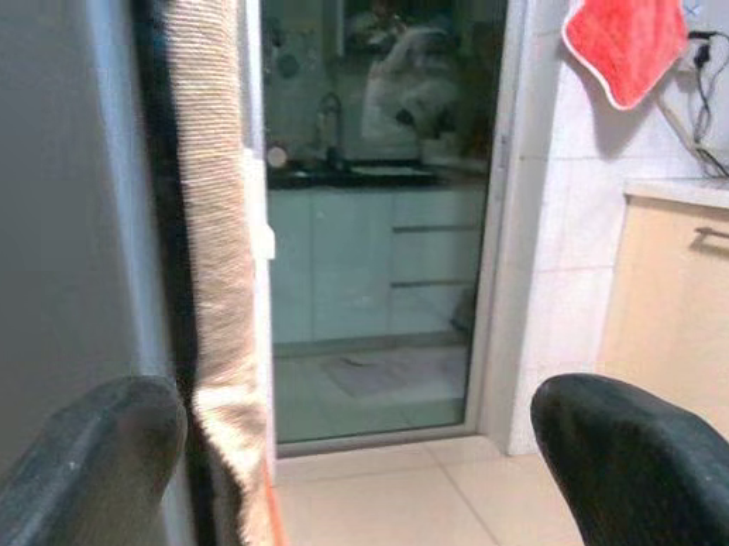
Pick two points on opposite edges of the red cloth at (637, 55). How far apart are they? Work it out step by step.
True size ≈ 23.0 cm
Opposite edges: (571, 55), (684, 55)
Size in the image = 684 - 571 = 113 px
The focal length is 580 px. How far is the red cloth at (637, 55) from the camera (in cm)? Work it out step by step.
Distance = focal length · true size / size in the image = 580 · 23.0 / 113 = 118.1 cm
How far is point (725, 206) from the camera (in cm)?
111.0
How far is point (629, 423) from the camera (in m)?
0.073
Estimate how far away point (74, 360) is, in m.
0.215
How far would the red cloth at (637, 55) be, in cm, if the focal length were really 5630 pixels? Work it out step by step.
Distance = focal length · true size / size in the image = 5630 · 23.0 / 113 = 1145.9 cm
